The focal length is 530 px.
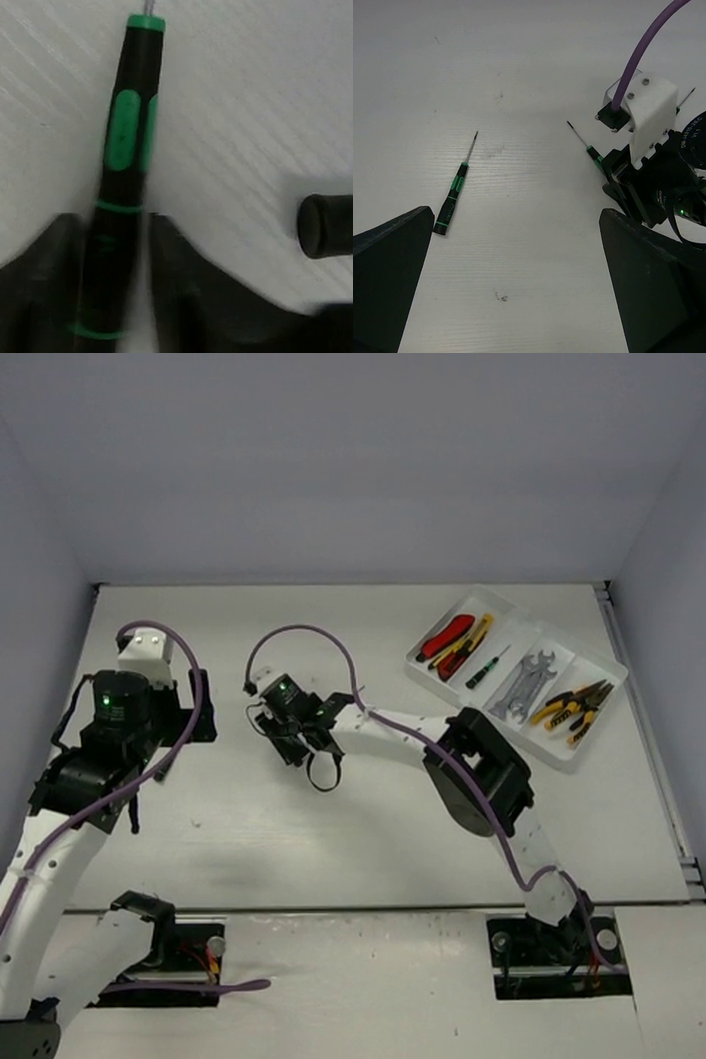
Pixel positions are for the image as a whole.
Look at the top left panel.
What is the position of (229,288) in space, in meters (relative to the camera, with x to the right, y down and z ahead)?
(0.009, 0.019, 0.092)

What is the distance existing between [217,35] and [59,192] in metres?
0.060

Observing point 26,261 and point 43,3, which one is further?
point 43,3

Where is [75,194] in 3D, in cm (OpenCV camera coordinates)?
(-2.8, 0.5, 14.6)

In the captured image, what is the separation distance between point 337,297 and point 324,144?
1.82 inches

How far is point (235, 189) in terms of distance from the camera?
151 millimetres

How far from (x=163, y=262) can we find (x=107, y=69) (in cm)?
5.8

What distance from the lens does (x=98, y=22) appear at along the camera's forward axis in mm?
135

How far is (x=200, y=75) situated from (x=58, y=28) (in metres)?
0.040

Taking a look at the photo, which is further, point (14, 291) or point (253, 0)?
point (253, 0)

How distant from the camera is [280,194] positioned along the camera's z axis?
6.01 inches

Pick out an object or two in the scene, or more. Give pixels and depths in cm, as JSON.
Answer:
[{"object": "black-green screwdriver", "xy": [129, 121], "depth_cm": 13.6}]

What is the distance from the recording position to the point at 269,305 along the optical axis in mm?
86

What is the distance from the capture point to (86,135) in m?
0.142

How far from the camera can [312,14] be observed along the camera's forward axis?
5.55 inches

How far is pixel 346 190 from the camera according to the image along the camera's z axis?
15.4 cm

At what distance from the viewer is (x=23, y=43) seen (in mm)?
134
